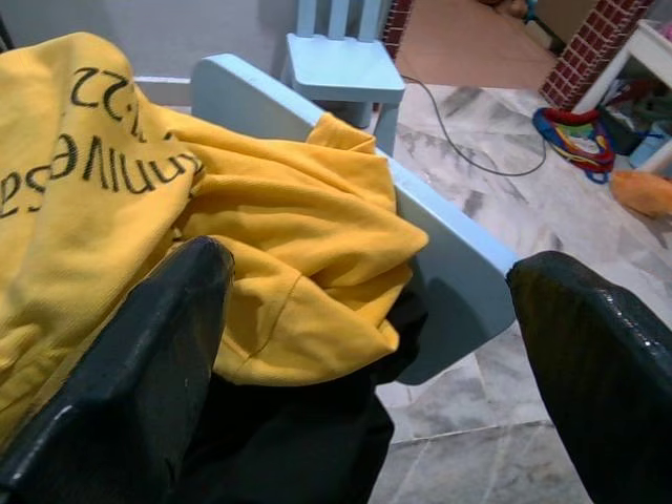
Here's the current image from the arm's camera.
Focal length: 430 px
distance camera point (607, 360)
Along the camera's viewing axis, point (607, 360) is 68 mm out.
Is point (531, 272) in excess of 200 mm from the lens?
No
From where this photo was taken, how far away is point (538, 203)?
The distance between the lens and point (538, 203) is 1339 mm.
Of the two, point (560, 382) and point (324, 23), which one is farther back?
Between point (560, 382) and point (324, 23), the greater distance from the camera belongs to point (324, 23).
